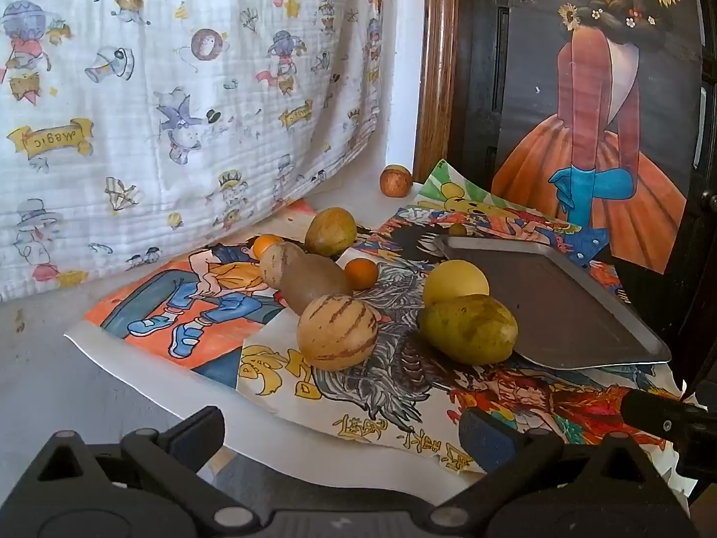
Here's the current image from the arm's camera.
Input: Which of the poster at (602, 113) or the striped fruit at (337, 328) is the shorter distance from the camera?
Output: the striped fruit
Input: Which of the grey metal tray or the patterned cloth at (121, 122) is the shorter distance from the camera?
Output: the patterned cloth
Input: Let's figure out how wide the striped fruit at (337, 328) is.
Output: 5.1 centimeters
